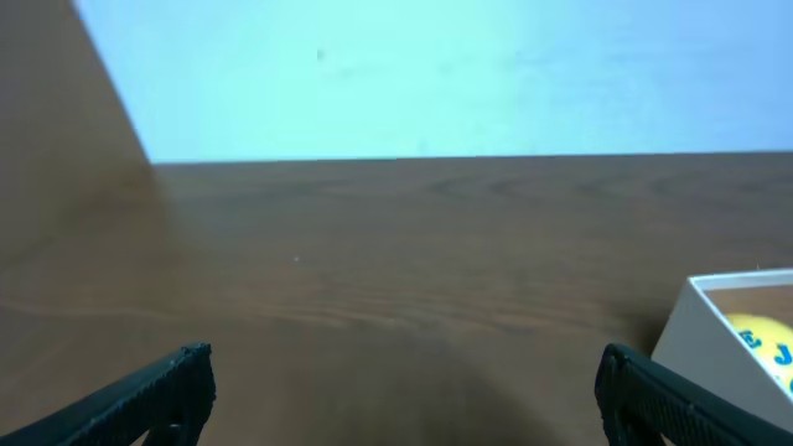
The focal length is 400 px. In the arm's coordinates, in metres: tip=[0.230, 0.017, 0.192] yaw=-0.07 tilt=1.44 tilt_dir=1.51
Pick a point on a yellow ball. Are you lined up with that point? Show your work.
Yellow ball: pixel (766, 335)
Where the gripper would land, going straight down: below the image
Gap right in the image ≈ 0.205 m
Gap up in the image ≈ 0.094 m
Image right, in the arm's axes = (cos(yaw), sin(yaw)) = (cos(-0.07), sin(-0.07)) = (0.998, -0.070)
Image up, in the arm's axes = (-sin(yaw), cos(yaw)) = (0.070, 0.998)
Move = gap right × image right + gap up × image up = 0.205 × (0.998, -0.070) + 0.094 × (0.070, 0.998) = (0.211, 0.079) m
Goal = tip + move = (0.230, 0.017) + (0.211, 0.079) = (0.441, 0.096) m
Length of the move = √(0.211² + 0.079²) = 0.225 m
Lined up (within 0.02 m)? 0.225 ≥ 0.02, so no
